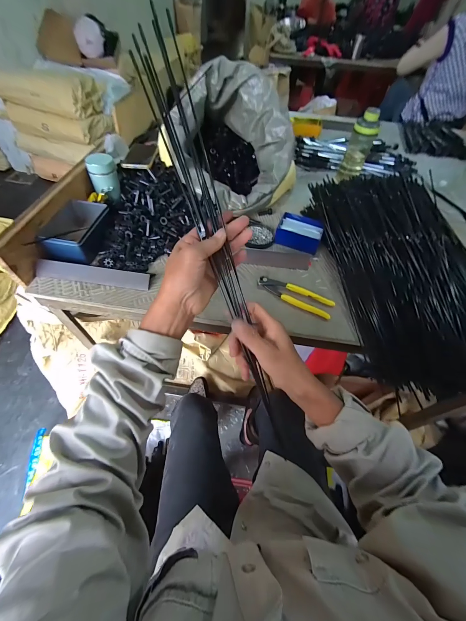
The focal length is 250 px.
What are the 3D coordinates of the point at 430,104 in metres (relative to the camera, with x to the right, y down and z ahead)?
(1.545, -1.611, 1.949)

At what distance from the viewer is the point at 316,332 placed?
494mm

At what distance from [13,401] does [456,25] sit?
3525 millimetres

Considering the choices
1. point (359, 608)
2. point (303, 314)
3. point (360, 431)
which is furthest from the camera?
point (303, 314)

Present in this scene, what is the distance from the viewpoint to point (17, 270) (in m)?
0.501

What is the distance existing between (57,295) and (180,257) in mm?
391

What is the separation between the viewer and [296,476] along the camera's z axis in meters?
0.505

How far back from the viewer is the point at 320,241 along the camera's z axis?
63.4 centimetres

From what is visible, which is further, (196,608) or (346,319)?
(346,319)

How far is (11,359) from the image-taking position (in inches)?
52.00

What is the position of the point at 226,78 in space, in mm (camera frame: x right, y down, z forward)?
(-16, -570, 614)

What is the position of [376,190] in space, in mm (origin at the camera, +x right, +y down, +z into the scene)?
(363, -302, 631)

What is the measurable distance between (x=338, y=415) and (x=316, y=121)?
1.247 metres

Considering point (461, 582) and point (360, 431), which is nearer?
point (461, 582)

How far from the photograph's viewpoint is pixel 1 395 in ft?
3.999

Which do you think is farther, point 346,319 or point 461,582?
point 346,319

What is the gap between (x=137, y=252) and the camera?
0.576 meters

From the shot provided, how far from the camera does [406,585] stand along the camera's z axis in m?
0.206

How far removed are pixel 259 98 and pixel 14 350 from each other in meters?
1.622

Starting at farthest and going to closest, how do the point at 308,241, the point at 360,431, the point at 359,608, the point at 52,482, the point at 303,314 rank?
1. the point at 308,241
2. the point at 303,314
3. the point at 360,431
4. the point at 52,482
5. the point at 359,608

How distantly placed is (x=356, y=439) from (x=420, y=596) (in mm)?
122

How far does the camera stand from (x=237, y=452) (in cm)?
106.2

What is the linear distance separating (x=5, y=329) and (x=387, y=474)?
1.824 metres
